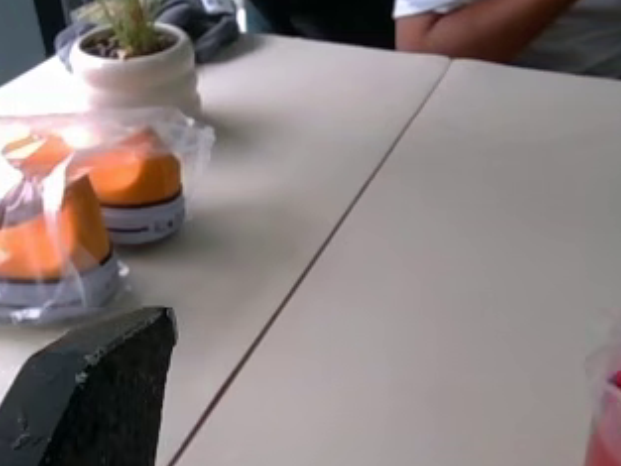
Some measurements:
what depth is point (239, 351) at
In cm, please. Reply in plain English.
About 42.1 cm.
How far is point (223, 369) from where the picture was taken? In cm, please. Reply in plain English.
Roughly 41.1 cm.
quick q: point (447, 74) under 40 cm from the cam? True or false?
False
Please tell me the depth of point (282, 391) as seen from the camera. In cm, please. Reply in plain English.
39.4 cm from the camera.
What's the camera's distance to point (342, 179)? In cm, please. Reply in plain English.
57.8 cm, roughly.
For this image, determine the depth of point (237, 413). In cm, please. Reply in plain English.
38.3 cm from the camera.
